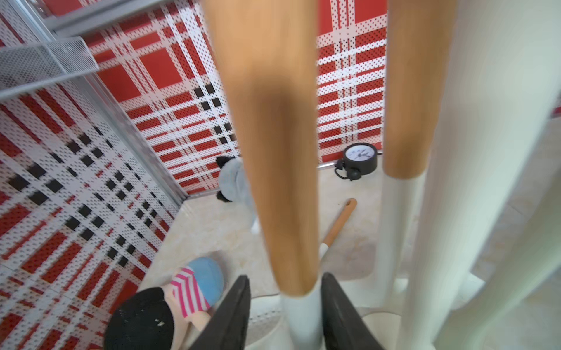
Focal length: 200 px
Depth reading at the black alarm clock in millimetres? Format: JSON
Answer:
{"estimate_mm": 494}
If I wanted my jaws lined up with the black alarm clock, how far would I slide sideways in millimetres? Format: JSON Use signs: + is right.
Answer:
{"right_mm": 190}
